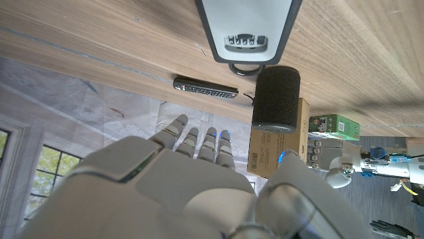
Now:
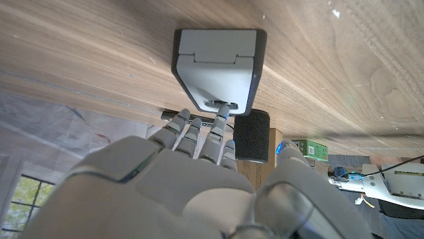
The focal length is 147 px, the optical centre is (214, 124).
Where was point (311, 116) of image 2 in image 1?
[356, 73]
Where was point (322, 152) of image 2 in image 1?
[354, 130]
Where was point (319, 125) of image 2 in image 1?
[361, 89]
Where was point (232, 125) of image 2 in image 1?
[251, 94]
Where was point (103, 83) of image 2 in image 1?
[109, 38]
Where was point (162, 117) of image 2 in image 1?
[174, 85]
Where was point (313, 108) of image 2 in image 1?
[364, 57]
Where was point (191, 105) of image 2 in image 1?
[206, 67]
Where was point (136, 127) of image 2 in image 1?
[150, 103]
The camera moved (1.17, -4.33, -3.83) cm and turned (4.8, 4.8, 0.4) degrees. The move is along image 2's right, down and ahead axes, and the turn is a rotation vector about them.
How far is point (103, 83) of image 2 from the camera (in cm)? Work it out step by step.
Match in image 1: (109, 38)
Lens distortion: small, but non-square pixels can throw off triangulation
Depth ≈ 29.5 cm
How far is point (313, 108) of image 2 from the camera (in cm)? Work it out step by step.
Match in image 1: (364, 57)
Lens distortion: small, but non-square pixels can throw off triangulation
Depth ≈ 27.2 cm
